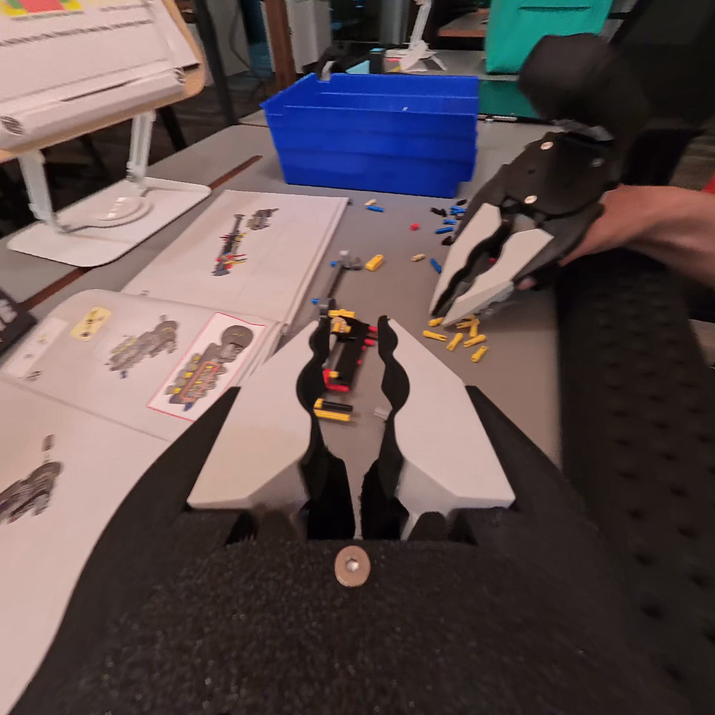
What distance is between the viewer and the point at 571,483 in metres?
0.18

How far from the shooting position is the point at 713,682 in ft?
0.41

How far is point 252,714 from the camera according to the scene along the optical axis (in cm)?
3.6

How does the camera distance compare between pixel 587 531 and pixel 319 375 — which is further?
pixel 319 375

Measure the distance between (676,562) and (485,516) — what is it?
17.3cm

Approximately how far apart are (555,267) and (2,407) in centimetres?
44.2

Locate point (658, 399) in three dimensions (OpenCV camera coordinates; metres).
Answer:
(0.206, 0.029, 0.205)

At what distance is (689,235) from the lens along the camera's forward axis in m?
0.26

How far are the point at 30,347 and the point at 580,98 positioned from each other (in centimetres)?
41.5

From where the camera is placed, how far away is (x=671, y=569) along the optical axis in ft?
0.48

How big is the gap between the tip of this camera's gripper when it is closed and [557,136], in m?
0.23

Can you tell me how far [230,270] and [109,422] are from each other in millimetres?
187

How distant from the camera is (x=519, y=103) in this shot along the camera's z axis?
0.72m

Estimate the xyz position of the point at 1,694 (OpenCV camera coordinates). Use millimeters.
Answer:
(-165, 156, 139)

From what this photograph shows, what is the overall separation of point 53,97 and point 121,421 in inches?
12.12

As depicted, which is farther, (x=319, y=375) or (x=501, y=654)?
(x=319, y=375)

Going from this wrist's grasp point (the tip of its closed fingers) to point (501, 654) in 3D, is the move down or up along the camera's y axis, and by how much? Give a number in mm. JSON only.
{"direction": "down", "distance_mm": 55}

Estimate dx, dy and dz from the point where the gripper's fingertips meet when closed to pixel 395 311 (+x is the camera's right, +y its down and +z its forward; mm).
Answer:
(37, -30, 142)

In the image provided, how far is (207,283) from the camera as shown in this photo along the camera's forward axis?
1.051ft

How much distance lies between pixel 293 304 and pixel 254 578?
270 mm

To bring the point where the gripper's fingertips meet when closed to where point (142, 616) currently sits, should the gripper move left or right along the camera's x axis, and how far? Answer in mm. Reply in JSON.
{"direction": "left", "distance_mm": 32}

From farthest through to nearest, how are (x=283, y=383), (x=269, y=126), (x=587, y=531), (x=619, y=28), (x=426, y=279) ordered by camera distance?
(x=619, y=28) > (x=269, y=126) > (x=426, y=279) > (x=283, y=383) > (x=587, y=531)

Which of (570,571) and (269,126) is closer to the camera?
(570,571)

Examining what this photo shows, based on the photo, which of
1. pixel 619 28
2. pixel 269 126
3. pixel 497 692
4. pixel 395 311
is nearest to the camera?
pixel 497 692

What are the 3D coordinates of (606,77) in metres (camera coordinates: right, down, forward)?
(0.129, -0.145, 0.155)

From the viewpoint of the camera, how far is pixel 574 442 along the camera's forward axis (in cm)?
19.6

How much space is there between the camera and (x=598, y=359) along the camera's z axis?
0.23m
